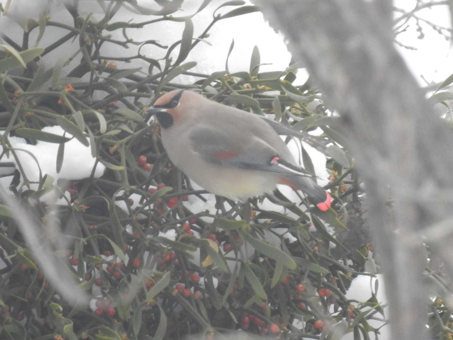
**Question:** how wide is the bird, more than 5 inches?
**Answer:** No

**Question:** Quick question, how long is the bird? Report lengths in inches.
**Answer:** 6.8 inches

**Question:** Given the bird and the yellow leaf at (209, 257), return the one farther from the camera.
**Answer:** The bird

